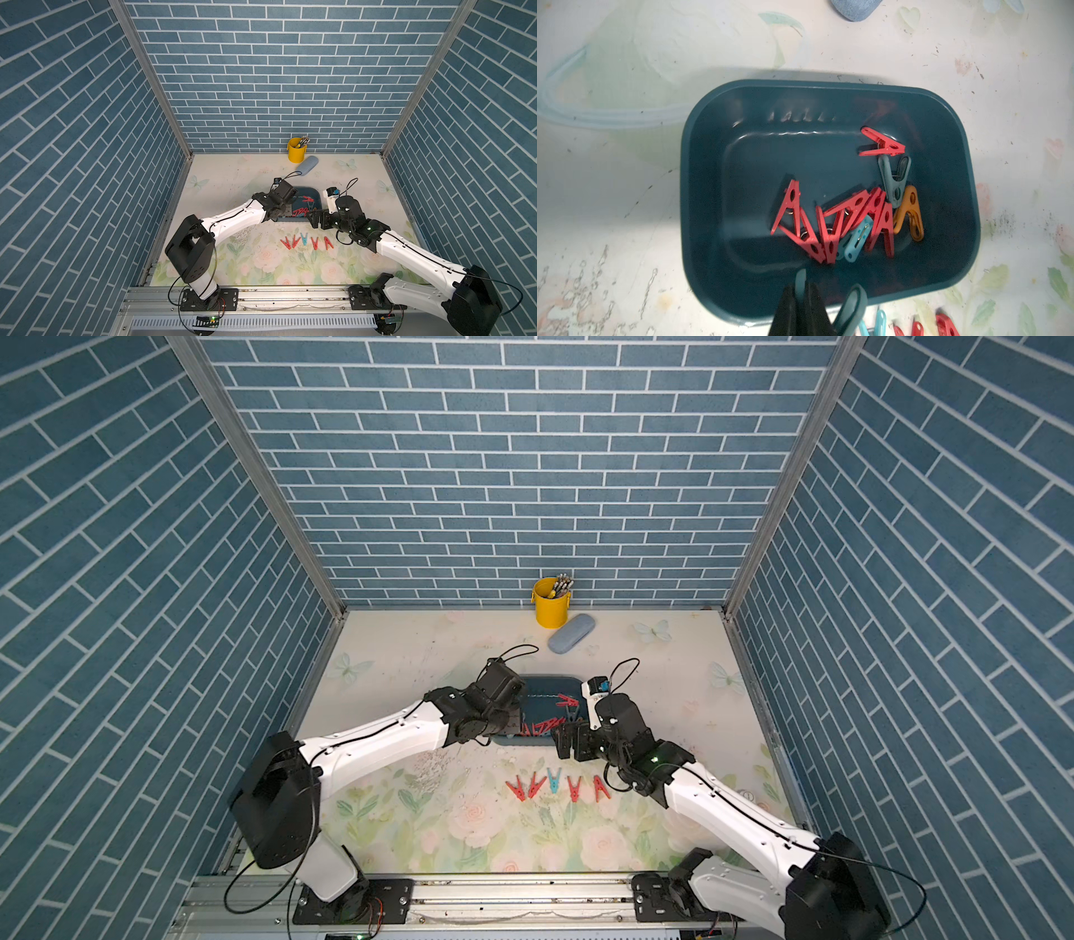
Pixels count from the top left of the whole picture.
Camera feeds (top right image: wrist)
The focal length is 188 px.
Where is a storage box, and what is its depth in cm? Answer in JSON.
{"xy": [688, 186], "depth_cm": 12.7}
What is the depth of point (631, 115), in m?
0.184
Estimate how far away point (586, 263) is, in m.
0.166
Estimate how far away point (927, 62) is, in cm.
26.2
